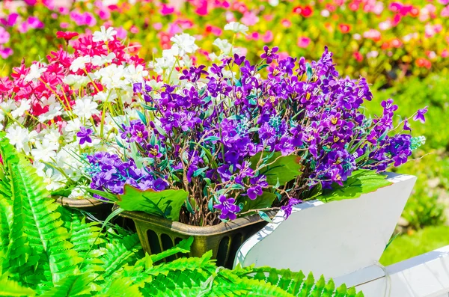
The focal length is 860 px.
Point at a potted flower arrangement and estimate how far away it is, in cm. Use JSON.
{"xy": [241, 146], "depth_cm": 109.8}
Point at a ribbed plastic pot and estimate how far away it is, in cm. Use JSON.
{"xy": [202, 236], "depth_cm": 107.9}
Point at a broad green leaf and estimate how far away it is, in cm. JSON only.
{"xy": [356, 185], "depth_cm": 121.8}
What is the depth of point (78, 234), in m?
1.169
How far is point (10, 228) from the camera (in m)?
1.062
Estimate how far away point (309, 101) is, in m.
1.210
